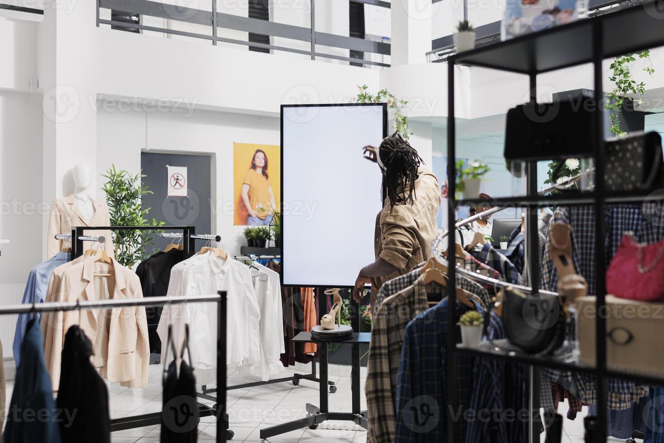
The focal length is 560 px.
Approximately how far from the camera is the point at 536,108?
4.92 feet

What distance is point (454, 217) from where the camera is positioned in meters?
1.69

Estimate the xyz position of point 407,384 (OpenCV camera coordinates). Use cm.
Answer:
(25, 54, 183)

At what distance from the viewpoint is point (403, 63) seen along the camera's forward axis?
26.6 ft

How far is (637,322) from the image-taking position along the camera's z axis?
1302 millimetres

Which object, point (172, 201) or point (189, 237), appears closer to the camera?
point (189, 237)

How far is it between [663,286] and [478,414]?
737 millimetres

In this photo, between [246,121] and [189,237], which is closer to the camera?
[189,237]

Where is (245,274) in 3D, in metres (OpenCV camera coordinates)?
(-0.61, 0.37, 3.93)

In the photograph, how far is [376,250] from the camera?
2857 millimetres

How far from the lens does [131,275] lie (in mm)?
3385

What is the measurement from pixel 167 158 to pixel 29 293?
11.8ft

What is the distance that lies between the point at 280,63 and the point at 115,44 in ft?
6.56

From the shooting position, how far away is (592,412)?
7.38 ft

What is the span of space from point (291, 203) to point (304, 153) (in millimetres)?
318

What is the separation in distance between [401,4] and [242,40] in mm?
2392

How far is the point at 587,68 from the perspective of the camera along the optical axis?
689 cm

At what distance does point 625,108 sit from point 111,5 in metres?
6.31

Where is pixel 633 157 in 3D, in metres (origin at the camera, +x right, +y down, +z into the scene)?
(0.71, -0.15, 1.31)

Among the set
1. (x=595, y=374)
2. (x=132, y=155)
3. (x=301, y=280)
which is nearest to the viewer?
(x=595, y=374)

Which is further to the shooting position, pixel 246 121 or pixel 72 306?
pixel 246 121

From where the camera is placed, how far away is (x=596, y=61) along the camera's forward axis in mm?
1374

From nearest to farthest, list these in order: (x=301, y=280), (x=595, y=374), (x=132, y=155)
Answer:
(x=595, y=374), (x=301, y=280), (x=132, y=155)
